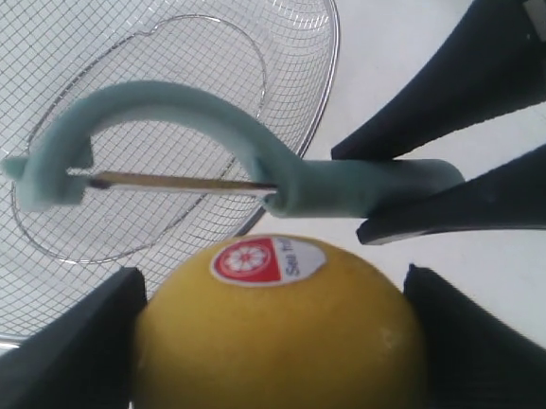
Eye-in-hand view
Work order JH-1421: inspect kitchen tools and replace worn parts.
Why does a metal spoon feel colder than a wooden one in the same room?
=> Metal conducts heat away from your skin faster than wood does.
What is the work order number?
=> JH-1421
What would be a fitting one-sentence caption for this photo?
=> Black gripper fingers hold a teal peeler above a yellow fruit, with a wire mesh basket behind.
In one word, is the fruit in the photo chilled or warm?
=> Unknown
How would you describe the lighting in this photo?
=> Bright and fairly even
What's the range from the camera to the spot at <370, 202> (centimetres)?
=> 15.0 cm
